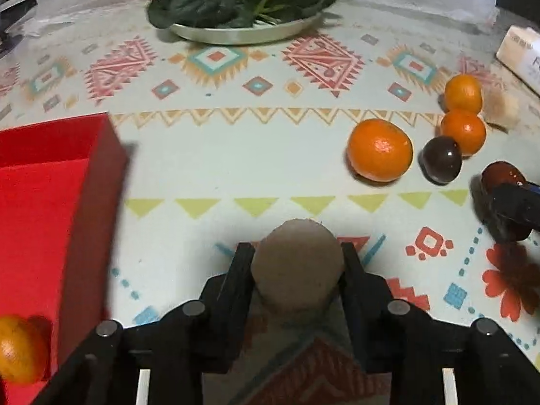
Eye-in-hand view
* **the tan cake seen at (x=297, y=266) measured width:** 3.5 cm
